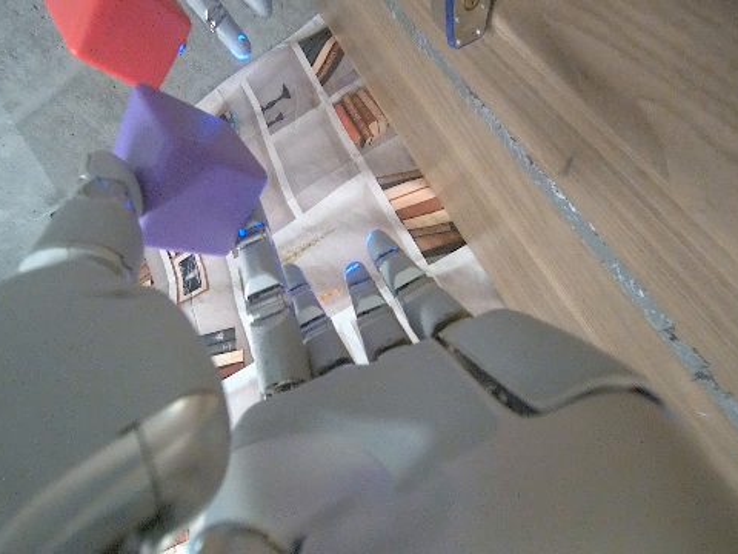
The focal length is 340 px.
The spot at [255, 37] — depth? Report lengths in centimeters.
79.8 cm.
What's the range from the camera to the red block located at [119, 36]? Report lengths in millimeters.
144 mm.
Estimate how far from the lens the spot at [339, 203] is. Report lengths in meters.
0.638 m.
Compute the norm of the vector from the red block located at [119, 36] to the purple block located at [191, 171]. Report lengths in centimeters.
9.3 cm.
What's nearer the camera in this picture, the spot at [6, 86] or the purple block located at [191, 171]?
The purple block located at [191, 171].
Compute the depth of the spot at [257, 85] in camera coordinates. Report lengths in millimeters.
817 mm.
